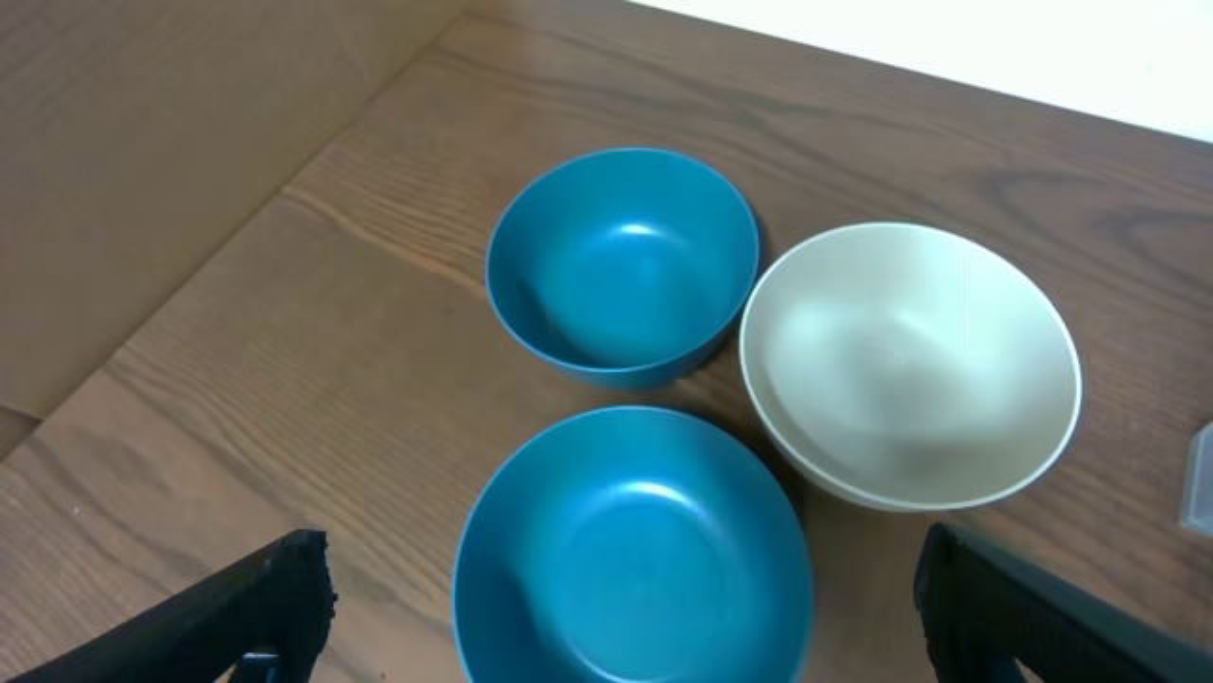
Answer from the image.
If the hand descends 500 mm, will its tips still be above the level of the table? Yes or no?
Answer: No.
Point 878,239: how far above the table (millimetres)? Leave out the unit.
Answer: 58
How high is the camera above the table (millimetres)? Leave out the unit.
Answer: 363
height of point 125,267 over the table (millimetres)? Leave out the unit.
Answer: 40
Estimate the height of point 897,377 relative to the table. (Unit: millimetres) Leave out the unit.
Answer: 0
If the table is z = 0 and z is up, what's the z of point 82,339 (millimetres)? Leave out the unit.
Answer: 23
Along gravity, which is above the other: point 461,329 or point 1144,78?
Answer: point 1144,78
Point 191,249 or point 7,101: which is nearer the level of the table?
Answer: point 191,249
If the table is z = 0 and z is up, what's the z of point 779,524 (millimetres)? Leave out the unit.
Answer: 55
